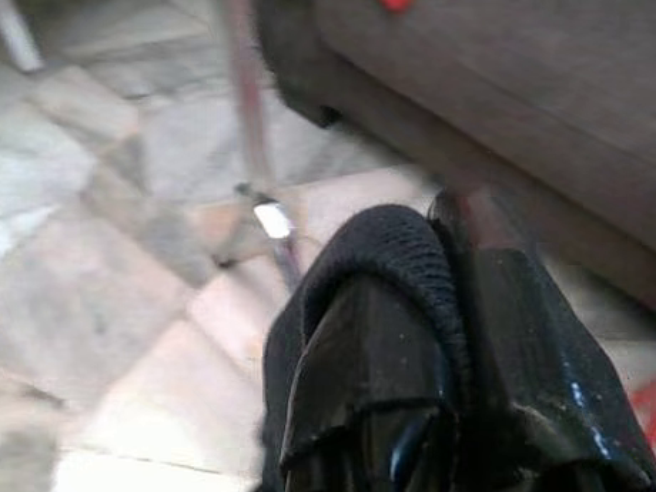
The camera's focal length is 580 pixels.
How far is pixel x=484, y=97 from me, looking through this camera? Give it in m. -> 0.702 meters
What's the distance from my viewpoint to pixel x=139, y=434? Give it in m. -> 0.772 meters
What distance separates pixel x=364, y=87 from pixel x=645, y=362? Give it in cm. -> 58.5 centimeters
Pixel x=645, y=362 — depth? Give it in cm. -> 81.2 centimeters
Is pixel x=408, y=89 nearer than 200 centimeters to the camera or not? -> Yes
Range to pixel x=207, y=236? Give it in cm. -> 96.3 centimeters
